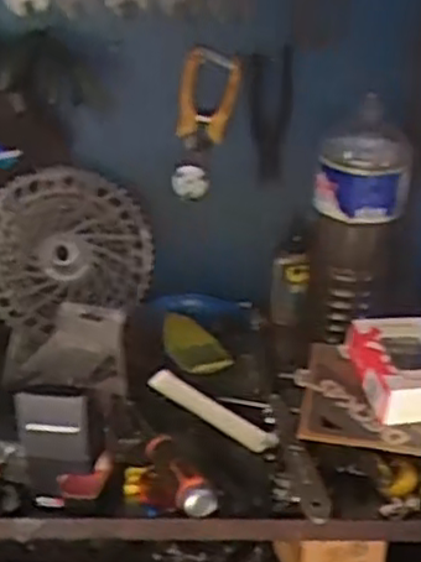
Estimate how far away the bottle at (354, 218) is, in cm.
96.3
